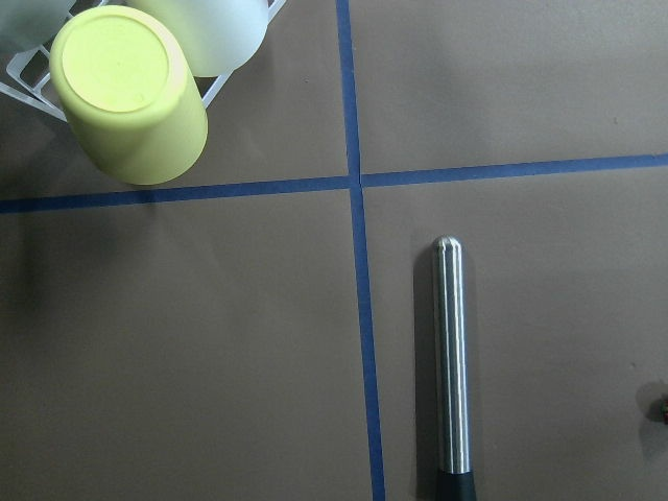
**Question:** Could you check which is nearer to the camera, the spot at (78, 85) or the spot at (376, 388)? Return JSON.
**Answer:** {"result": "spot at (78, 85)"}

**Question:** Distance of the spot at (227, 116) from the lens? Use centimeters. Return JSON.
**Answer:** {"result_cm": 36.6}

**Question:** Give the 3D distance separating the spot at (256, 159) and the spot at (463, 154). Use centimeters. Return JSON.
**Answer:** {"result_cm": 15.8}

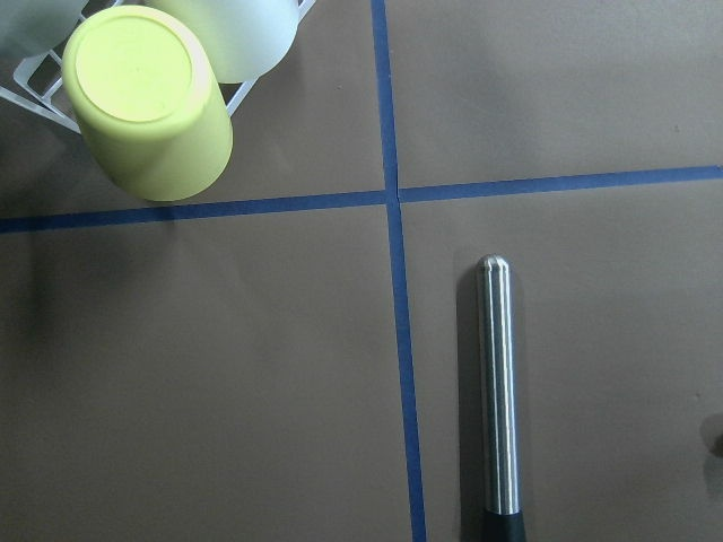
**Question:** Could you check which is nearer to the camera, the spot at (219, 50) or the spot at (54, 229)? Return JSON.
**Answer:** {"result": "spot at (219, 50)"}

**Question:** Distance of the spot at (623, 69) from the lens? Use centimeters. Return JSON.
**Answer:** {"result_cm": 36.8}

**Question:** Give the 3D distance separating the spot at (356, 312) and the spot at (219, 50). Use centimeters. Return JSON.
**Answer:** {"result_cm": 18.7}

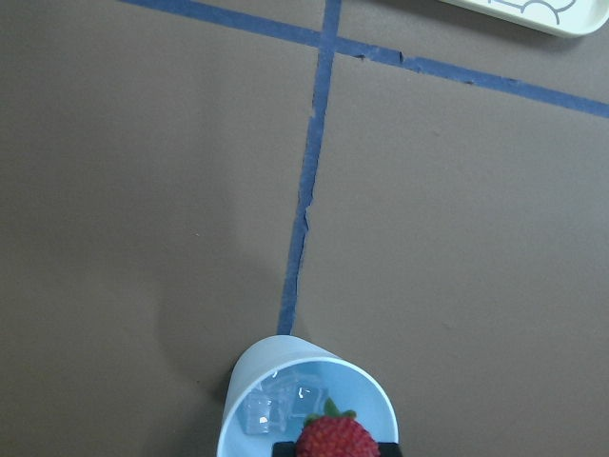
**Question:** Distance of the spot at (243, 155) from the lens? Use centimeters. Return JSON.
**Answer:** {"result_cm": 25.8}

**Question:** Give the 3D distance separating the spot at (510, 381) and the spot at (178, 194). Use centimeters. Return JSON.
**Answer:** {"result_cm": 24.8}

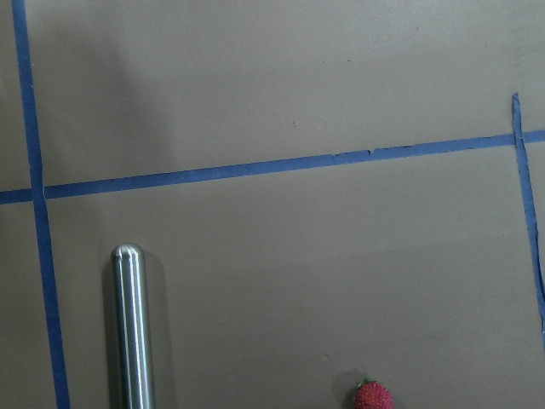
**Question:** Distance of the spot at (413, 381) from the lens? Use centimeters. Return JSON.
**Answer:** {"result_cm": 32.5}

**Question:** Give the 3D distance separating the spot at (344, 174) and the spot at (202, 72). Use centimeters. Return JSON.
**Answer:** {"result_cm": 14.1}

